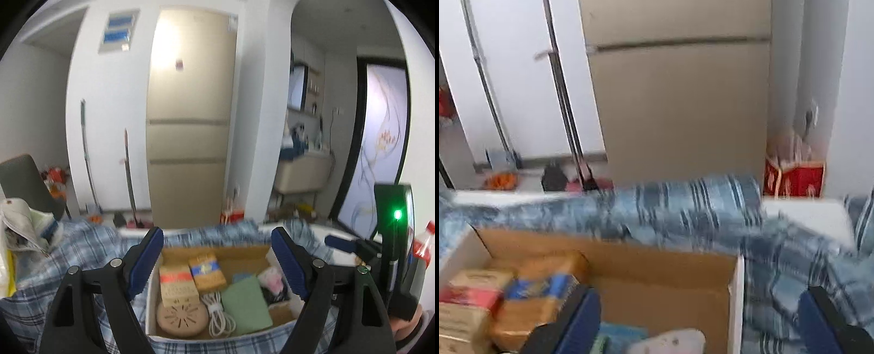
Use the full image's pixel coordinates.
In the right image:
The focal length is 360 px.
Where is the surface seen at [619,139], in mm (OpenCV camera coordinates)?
(-119, -119, 1147)

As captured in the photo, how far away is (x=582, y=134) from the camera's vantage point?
172.6 cm

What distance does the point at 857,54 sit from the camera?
3.185 feet

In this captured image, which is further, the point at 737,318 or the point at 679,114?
the point at 679,114

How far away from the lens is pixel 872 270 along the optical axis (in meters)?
0.23

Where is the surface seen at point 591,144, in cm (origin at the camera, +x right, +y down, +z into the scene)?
(-32.2, -16.1, 176.0)

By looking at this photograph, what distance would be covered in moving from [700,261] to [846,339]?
18.1 cm

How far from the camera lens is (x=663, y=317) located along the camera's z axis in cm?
25.2

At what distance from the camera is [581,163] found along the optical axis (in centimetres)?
145.4

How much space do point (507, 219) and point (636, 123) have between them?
2.574 ft

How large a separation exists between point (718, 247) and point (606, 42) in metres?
0.83

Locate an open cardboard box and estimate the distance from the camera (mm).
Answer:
(686,270), 261 mm

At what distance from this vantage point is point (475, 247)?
11.75 inches

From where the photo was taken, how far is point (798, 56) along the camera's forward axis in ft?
4.71

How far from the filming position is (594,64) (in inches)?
39.44

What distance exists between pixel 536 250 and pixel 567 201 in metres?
0.09

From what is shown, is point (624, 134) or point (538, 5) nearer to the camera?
point (624, 134)

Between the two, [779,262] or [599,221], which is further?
[599,221]
